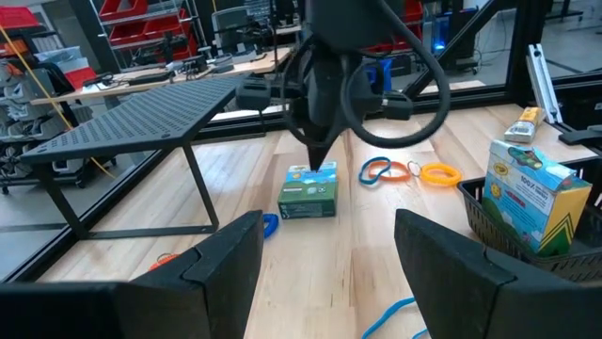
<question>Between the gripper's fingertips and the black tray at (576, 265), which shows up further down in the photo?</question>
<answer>the black tray at (576, 265)</answer>
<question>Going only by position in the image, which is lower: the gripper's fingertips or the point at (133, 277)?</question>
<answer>the point at (133, 277)</answer>
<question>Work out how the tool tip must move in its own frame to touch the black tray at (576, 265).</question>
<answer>right: 0.204 m, down: 0.094 m and forward: 0.102 m</answer>
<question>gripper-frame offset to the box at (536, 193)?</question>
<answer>right: 0.165 m, down: 0.037 m and forward: 0.112 m</answer>
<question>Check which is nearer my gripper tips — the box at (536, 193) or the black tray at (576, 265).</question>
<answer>box</answer>
